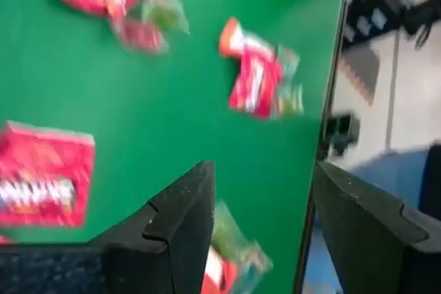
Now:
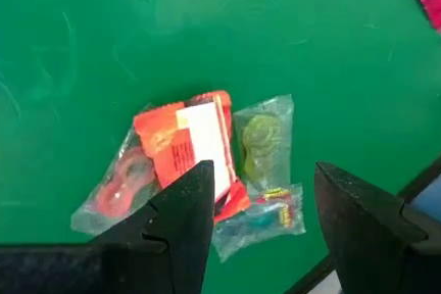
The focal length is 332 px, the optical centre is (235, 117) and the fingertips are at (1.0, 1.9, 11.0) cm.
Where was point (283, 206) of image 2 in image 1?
[254, 259]
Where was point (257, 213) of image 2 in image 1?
[244, 271]
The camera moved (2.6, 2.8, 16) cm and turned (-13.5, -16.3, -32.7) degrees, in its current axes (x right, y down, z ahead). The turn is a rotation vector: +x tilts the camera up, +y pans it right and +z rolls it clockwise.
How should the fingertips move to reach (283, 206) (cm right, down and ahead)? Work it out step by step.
In image 1: (254, 259)
Lens distortion: small
With the camera's turn undone = (254, 259) rotated by (13.5, 16.3, 32.7) degrees = (286, 193)
Disparity in y = 193 - 206 = -13 px
Pixels from centre = 193 - 117 = 76 px
Depth = (focal length * move down - pixels from centre * move ahead) / disparity = (332 * 2.8 - 76 * 16) / (-13) = (929.6 - 1216) / (-13) = -286.4 / (-13) = 22.0 cm
Right of the camera = (x - centre x) * depth / focal length = (283 - 235) * 22.0 / 332 = 3.2 cm
Down from the camera = (y - centre y) * depth / focal length = (206 - 117) * 22.0 / 332 = 5.9 cm
From the fingertips = (right, down, depth) - fingertips = (3.2, 5.9, 22.0) - (1.0, 1.9, 11.0) = (2.2, 4.0, 11.0) cm
Between the fingers? no
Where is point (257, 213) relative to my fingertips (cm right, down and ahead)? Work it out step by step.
In image 1: (244, 271)
Lens distortion: small, but the point shifts too little to triangulate reliably
Depth by eye: about 22.5 cm
Right of the camera = (x - centre x) * depth / focal length = (257 - 235) * 22.5 / 332 = 1.5 cm
Down from the camera = (y - centre y) * depth / focal length = (213 - 117) * 22.5 / 332 = 6.5 cm
From the fingertips = (right, down, depth) - fingertips = (1.5, 6.5, 22.5) - (1.0, 1.9, 11.0) = (0.5, 4.6, 11.5) cm
Between the fingers? no
